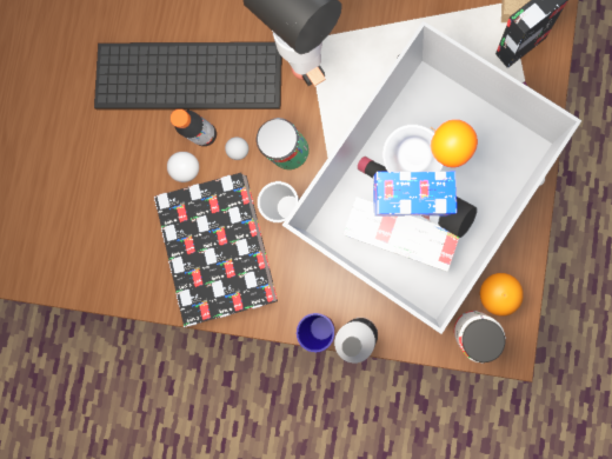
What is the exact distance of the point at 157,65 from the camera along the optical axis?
1179 mm

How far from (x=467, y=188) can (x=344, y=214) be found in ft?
0.769

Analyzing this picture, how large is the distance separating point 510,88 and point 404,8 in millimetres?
300

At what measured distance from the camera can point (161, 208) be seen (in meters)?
1.136

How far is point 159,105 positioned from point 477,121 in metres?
0.603

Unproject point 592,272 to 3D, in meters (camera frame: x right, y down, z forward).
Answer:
(0.910, 0.139, 1.799)

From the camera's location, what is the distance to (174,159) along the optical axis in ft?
3.663

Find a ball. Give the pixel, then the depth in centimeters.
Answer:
(183, 166), 111.3 centimeters

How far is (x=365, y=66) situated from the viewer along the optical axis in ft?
3.679

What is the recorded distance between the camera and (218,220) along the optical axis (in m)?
1.116

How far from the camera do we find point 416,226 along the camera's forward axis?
3.336 feet

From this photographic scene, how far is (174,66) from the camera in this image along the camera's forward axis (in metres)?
1.169

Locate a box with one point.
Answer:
(401,235)

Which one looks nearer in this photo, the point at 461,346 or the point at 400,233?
the point at 461,346

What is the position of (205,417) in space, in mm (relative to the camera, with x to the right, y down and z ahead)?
(-313, 596, 1989)

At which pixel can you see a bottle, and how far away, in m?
(357,339), 0.924 m

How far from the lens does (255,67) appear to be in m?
1.145

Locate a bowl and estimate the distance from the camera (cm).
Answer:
(410, 151), 101.0 cm

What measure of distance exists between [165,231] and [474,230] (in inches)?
22.26

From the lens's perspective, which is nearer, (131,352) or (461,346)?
(461,346)
